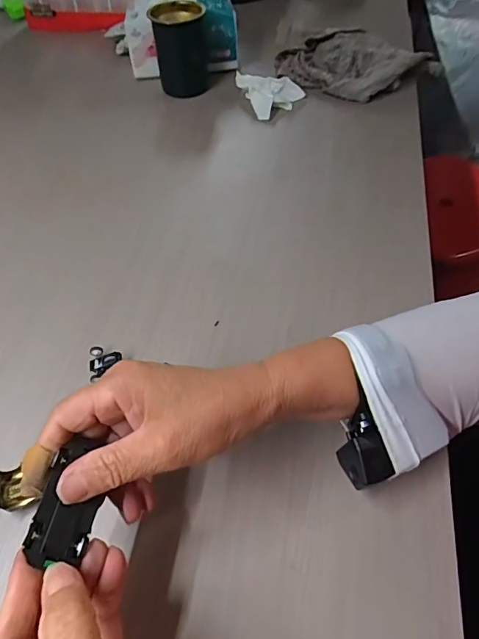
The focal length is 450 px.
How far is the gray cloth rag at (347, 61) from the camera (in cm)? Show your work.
Endpoints: (275, 57), (440, 72)
Physical size ≈ 24.0 cm
Size in pixels = √((440 - 275)² + (72 - 57)²) = 166 px
Depth = focal length × physical size / size in pixels = 450 × 24.0 / 166 = 65.1 cm
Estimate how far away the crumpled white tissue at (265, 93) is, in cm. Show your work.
Endpoints: (238, 88), (301, 88)
Physical size ≈ 8.9 cm
Size in pixels = 301 - 238 = 63 px
Depth = focal length × physical size / size in pixels = 450 × 8.9 / 63 = 63.6 cm
